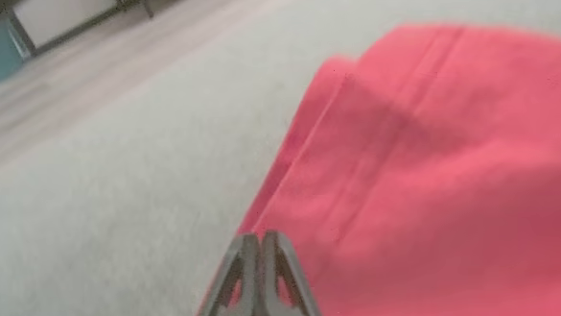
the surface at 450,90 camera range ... 12.9 cm
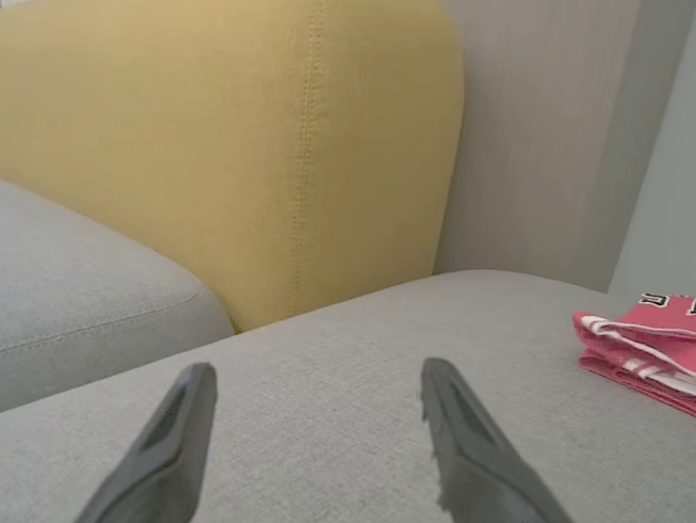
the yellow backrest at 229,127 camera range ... 58.4 cm
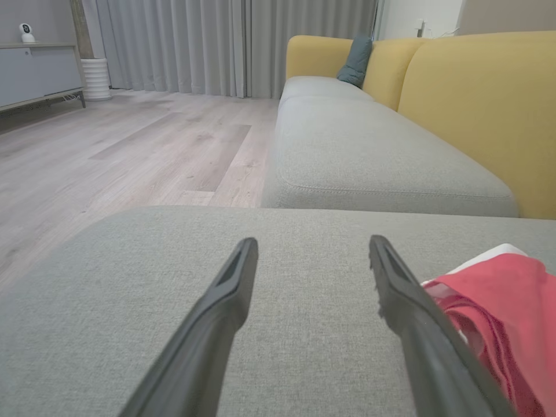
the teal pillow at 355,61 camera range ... 215.8 cm
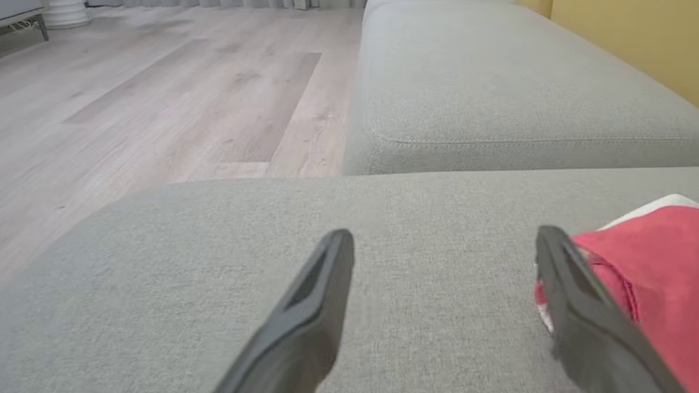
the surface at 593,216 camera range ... 33.6 cm
